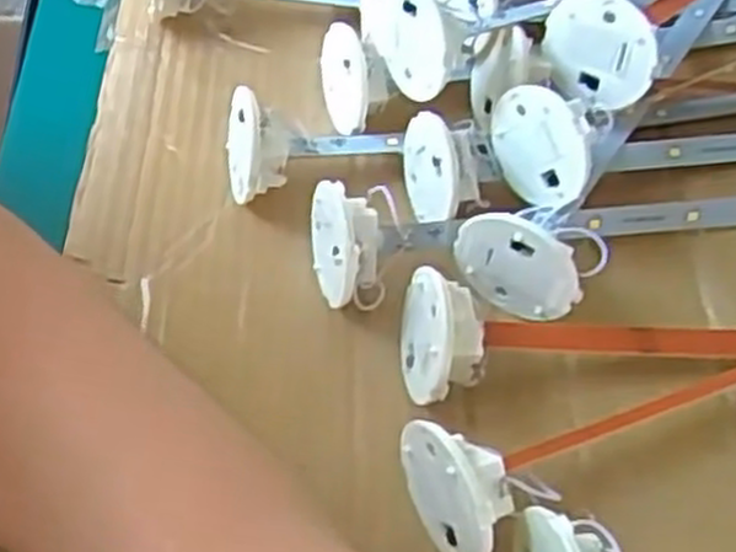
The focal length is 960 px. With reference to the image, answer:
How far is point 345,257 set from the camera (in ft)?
0.951

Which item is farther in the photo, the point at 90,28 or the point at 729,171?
the point at 90,28

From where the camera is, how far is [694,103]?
0.365m

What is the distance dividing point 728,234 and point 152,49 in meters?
0.219

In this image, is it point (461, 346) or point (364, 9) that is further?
point (364, 9)

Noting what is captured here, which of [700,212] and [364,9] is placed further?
[364,9]

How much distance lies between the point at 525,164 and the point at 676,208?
54mm

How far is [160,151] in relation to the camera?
345mm

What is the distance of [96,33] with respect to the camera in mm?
387

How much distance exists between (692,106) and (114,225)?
21.0cm

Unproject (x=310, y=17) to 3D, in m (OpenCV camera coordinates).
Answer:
(-0.024, -0.103, 0.381)

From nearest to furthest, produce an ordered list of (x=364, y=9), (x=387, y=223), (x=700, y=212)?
(x=387, y=223) < (x=700, y=212) < (x=364, y=9)

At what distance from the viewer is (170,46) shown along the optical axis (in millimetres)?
375

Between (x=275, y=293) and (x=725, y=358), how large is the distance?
0.134m

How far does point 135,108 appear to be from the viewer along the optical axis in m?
0.353

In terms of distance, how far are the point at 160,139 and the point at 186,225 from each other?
42mm

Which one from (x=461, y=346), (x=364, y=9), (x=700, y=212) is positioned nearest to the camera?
(x=461, y=346)

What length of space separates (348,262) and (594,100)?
107 mm

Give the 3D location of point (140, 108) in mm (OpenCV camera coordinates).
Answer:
(-86, -64, 352)

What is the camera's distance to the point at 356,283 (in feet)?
0.971

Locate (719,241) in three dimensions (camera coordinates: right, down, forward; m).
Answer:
(0.112, -0.012, 0.337)

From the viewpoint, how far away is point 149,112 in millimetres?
353

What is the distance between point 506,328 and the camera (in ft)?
0.956
